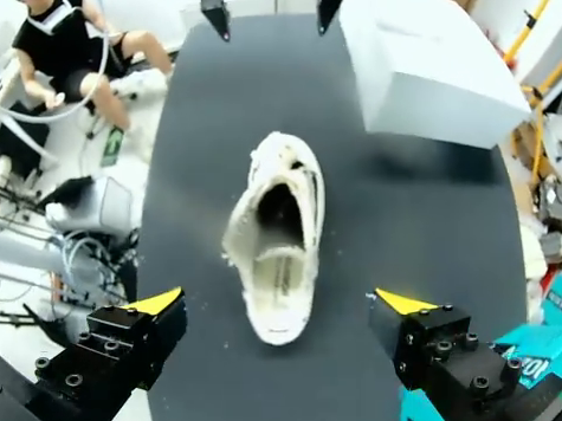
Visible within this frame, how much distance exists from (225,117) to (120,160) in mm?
1162

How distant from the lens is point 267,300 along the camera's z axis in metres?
0.285

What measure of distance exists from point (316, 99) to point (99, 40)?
4.209ft

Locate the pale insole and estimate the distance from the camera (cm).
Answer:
(282, 277), 29.8 cm

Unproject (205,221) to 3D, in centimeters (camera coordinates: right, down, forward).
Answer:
(-10.7, 1.6, 34.4)

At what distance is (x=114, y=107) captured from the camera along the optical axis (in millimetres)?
943

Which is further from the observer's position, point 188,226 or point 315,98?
point 315,98

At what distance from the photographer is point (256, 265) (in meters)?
0.268

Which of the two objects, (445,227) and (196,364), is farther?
(445,227)

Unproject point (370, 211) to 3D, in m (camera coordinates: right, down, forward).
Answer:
(0.128, 0.001, 0.342)

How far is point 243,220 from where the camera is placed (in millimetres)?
244

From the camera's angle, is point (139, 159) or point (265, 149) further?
point (139, 159)

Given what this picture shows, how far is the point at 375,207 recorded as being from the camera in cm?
34.3

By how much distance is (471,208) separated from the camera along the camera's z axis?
0.336 meters

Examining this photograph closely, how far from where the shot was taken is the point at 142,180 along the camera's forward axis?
3.768 ft

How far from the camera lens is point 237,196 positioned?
35.3cm

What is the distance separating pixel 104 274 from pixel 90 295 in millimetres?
160

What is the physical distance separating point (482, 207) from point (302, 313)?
1.172 ft
